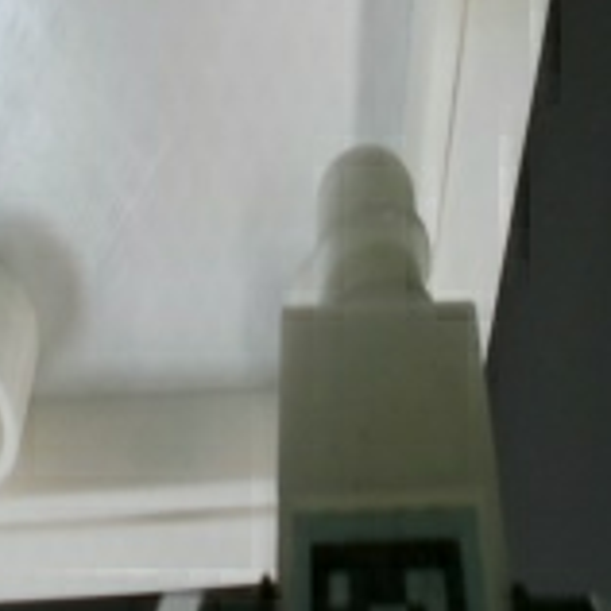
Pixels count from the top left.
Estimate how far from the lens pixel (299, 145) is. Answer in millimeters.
~191 mm
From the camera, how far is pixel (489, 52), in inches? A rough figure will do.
~6 in
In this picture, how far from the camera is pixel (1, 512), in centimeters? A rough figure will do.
~21 cm
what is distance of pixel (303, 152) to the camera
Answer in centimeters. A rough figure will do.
~19 cm
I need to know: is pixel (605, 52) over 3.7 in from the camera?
Yes
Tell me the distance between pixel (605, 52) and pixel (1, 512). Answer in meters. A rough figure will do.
~0.21 m
